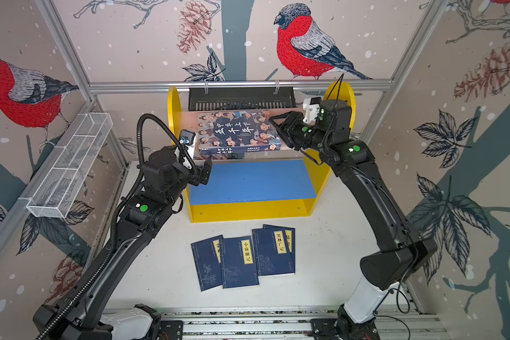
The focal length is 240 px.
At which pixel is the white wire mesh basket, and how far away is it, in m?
(61, 186), 0.734 m
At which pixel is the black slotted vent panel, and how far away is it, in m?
(201, 99), 0.949 m
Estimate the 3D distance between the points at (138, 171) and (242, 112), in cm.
70.2
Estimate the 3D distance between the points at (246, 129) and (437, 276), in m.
0.770
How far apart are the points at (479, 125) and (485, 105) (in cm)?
4.9
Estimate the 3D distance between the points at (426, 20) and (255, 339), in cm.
114.4
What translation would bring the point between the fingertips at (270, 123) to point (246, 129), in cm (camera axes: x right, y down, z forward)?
-7.2, 1.7, 0.0
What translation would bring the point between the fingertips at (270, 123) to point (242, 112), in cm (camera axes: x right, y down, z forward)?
-8.1, -4.7, 5.1
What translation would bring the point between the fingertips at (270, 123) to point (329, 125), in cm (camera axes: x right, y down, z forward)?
10.1, 4.7, -17.7
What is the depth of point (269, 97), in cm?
94.6
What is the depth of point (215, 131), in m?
0.712
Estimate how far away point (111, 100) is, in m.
0.992
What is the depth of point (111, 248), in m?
0.438
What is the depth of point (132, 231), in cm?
45.6
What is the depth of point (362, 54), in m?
0.878
